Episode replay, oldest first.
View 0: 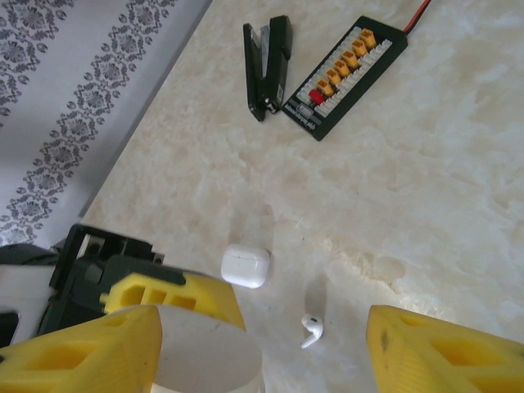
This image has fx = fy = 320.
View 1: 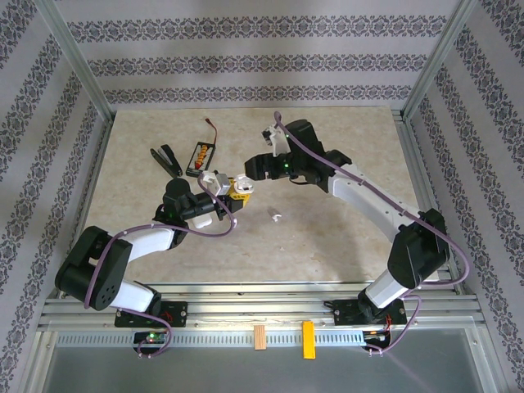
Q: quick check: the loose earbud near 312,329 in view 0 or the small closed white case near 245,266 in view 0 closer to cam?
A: the loose earbud
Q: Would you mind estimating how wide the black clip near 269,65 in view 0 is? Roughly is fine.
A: 6 centimetres
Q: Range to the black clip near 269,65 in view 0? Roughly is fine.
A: 42 centimetres
